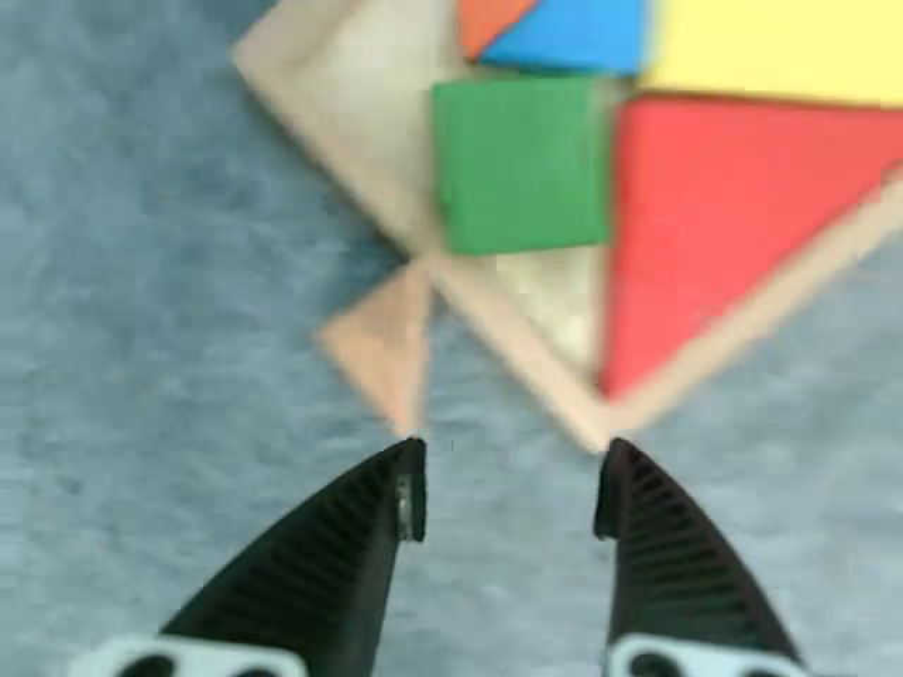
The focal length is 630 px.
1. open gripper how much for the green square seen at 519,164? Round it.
4 centimeters or so.
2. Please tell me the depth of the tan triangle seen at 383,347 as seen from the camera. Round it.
Estimated at 15 centimeters.
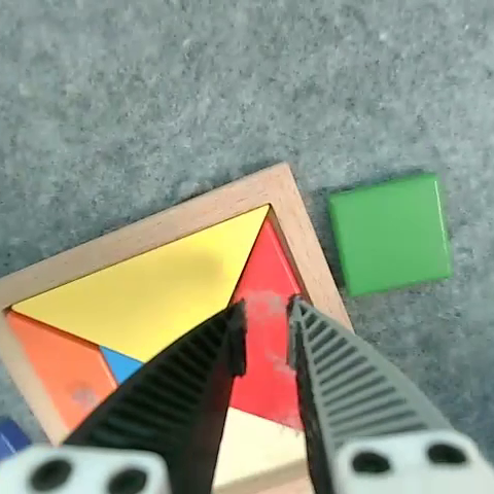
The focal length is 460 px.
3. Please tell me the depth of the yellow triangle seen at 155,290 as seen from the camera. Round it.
Estimated at 16 centimeters.
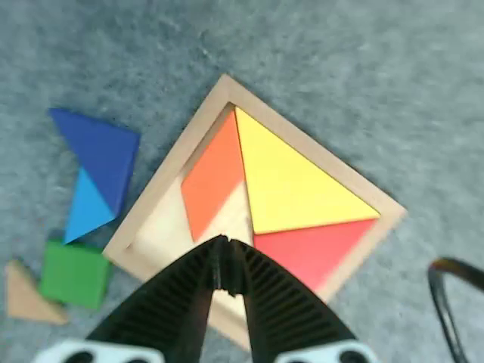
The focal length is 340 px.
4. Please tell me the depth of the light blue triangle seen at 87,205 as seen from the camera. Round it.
Estimated at 19 centimeters.
